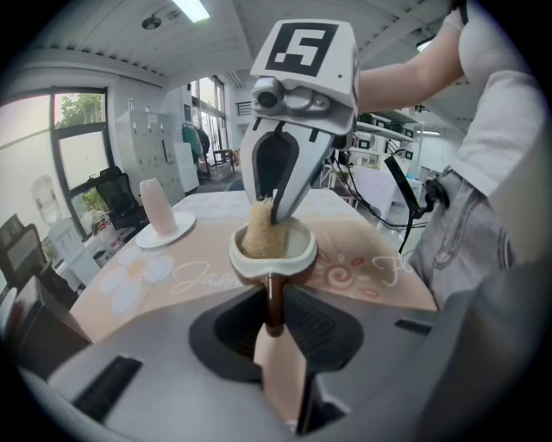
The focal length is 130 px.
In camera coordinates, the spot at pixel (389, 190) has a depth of one thousand eighty-two millimetres.
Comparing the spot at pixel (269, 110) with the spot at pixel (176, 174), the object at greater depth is the spot at pixel (176, 174).
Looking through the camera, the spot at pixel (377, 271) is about one hundred fifty-nine millimetres away.
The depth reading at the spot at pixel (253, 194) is one hundred thirty-nine millimetres.
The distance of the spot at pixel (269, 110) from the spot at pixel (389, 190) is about one thousand five hundred seventy-seven millimetres.
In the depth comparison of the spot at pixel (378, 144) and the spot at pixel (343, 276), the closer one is the spot at pixel (343, 276).
